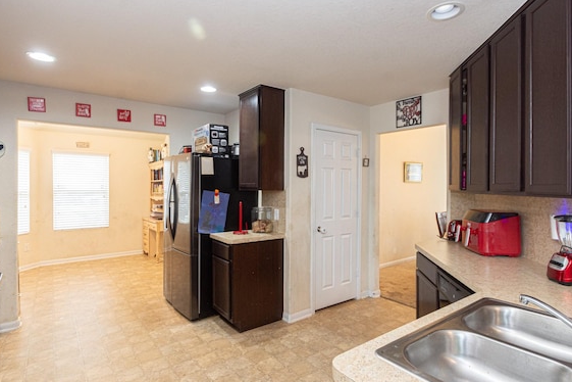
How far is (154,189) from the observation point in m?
6.41

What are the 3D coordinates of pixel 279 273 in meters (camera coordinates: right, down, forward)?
(-0.06, 0.86, 3.34)

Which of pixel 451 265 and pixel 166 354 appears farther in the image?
pixel 166 354

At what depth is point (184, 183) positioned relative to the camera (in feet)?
11.1

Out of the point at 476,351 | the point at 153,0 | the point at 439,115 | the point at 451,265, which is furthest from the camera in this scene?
the point at 439,115

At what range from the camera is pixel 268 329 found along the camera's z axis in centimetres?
317

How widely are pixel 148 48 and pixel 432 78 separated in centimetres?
244

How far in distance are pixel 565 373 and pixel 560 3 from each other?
1.50 meters

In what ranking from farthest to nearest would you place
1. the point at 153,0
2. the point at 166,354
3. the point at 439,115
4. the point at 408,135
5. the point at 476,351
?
the point at 408,135 > the point at 439,115 > the point at 166,354 > the point at 153,0 > the point at 476,351

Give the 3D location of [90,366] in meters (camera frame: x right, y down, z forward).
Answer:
(-1.54, 1.37, 2.54)

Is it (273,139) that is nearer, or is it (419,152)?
(273,139)

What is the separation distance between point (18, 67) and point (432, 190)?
6.24 metres

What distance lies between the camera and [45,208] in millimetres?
5545

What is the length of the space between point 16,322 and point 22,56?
2514mm

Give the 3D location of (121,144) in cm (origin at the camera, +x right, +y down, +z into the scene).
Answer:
(-320, -91, 618)

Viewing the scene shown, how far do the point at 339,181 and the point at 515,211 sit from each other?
5.85 ft

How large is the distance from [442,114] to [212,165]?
246cm

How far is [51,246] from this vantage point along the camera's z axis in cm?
559

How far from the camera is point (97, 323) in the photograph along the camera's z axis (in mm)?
3297

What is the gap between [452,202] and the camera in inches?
126

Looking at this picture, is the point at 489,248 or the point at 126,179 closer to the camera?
the point at 489,248

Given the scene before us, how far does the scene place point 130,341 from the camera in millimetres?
2916

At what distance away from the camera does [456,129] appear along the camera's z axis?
2.61 meters
